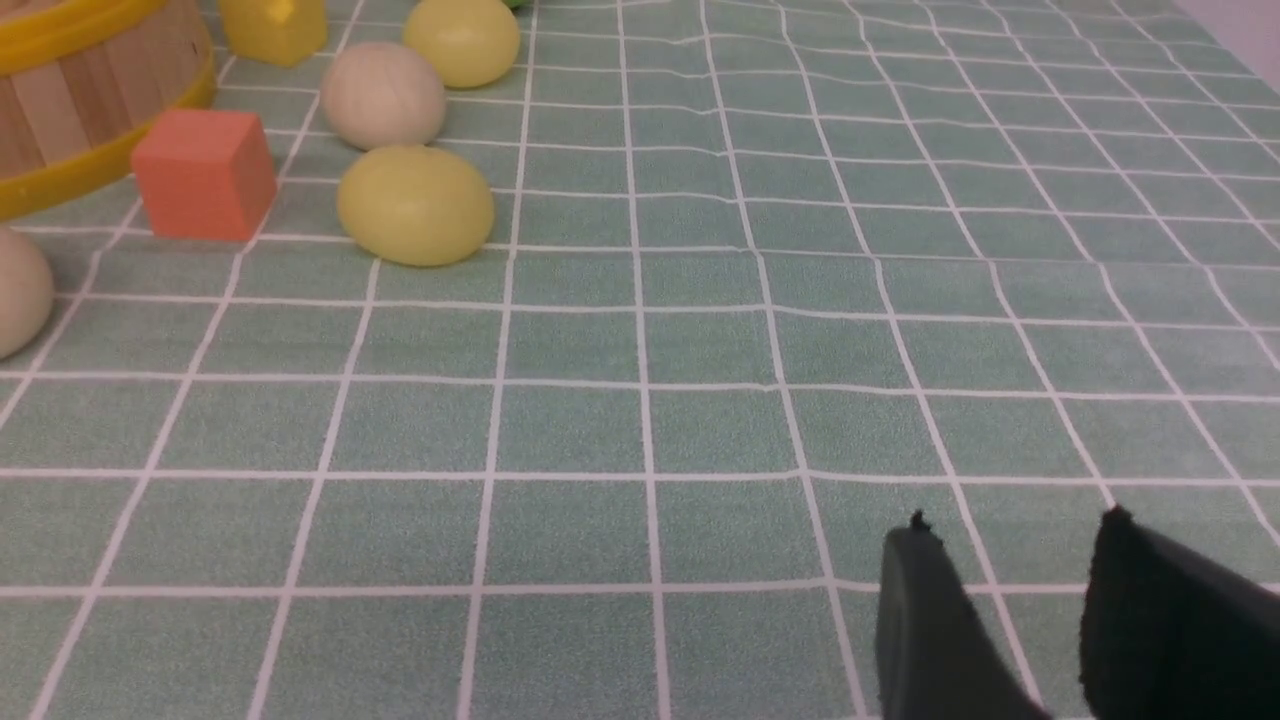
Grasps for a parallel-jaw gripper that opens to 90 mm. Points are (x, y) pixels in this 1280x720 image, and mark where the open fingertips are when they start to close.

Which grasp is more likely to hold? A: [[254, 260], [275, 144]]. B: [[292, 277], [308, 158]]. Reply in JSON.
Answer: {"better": "A", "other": "slips"}

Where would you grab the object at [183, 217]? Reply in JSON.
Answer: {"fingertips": [[115, 227], [309, 191]]}

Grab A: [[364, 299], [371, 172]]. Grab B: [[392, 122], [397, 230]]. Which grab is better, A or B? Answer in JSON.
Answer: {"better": "A", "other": "finger_hits_object"}

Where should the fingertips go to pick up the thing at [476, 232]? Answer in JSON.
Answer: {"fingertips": [[308, 210], [529, 247]]}

